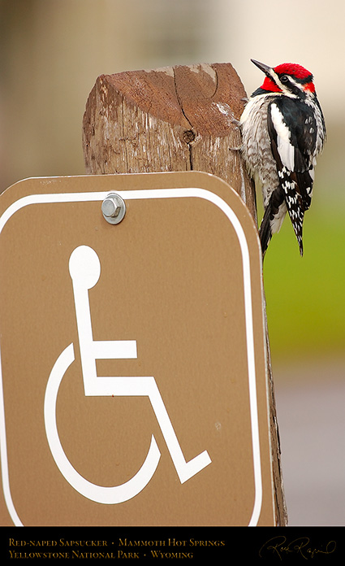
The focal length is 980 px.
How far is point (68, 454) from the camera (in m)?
0.820
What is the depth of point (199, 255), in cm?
78.9
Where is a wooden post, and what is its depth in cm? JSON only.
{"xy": [174, 145], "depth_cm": 86.0}
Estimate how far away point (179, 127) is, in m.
0.863
